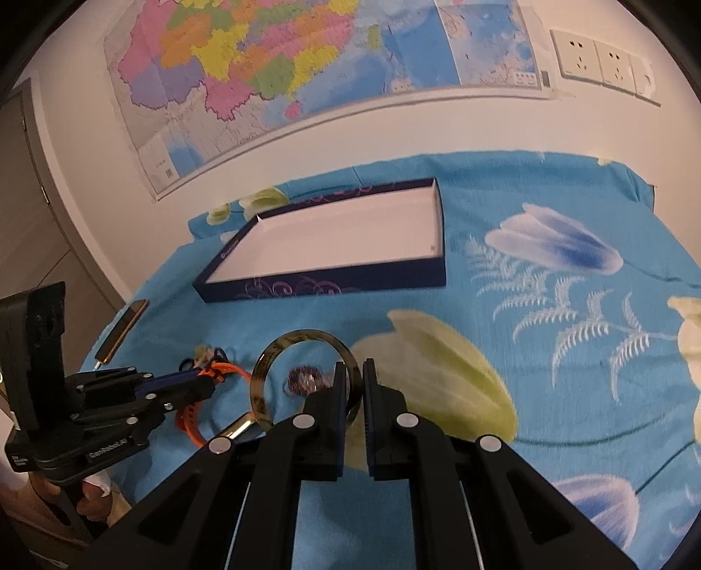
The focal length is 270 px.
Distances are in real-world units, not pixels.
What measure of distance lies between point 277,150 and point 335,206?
0.632ft

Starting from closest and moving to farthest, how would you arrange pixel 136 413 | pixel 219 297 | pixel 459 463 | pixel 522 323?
pixel 459 463 → pixel 136 413 → pixel 522 323 → pixel 219 297

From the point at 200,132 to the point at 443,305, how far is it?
0.58 m

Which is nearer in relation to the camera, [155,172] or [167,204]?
[155,172]

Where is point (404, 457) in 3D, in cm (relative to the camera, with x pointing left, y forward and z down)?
(-1.5, 6.9, 4.5)

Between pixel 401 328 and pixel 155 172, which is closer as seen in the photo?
pixel 401 328

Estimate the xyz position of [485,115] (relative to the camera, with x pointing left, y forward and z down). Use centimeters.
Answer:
(-20.5, 30.0, -28.8)

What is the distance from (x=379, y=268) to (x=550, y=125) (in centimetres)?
38.8

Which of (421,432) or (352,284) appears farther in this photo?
(352,284)

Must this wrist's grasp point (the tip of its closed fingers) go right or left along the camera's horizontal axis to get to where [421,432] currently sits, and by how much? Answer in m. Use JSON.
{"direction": "right", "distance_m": 0.020}

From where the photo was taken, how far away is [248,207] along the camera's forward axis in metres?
0.51

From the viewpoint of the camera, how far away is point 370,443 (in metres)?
0.07

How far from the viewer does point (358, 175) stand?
41.3cm

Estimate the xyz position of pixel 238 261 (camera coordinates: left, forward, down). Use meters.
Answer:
(0.166, 0.365, -0.062)

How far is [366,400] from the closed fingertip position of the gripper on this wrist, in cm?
3.7

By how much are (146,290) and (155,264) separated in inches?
19.46

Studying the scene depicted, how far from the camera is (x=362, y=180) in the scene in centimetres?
41.3

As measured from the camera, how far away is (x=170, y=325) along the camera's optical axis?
30.6 centimetres

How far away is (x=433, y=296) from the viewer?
0.21 m

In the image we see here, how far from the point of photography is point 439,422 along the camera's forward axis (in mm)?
138

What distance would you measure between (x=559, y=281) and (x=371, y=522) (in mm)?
223

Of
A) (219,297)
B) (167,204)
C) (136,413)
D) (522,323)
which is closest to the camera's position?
(136,413)

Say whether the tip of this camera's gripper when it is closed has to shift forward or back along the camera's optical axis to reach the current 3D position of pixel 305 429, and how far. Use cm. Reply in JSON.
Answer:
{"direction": "back", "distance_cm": 5.5}

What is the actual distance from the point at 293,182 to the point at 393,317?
1.235 ft

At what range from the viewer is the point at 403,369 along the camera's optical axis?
0.17m

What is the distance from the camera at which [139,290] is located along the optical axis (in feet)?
1.50

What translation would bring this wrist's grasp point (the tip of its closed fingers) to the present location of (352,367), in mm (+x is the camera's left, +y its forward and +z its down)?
(1, 0, -5)
